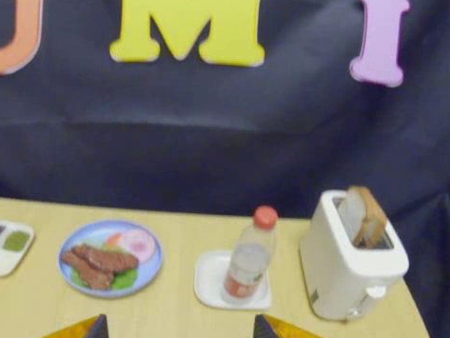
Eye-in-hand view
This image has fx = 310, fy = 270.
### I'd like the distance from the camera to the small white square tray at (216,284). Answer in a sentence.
The small white square tray at (216,284) appears at a camera distance of 519 mm.

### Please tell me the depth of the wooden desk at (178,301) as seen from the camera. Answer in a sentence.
The camera is separated from the wooden desk at (178,301) by 483 mm.

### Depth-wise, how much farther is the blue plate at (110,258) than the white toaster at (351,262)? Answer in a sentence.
In this image, the blue plate at (110,258) is behind the white toaster at (351,262) by roughly 106 mm.

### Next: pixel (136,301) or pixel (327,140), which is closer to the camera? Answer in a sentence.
Between pixel (327,140) and pixel (136,301), the nearer to the camera turns out to be pixel (136,301).

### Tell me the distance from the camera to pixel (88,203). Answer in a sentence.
The camera sees pixel (88,203) at a depth of 784 mm.

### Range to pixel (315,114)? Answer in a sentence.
Pixel (315,114) has a depth from the camera of 710 mm.

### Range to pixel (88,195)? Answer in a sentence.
Pixel (88,195) appears at a camera distance of 774 mm.

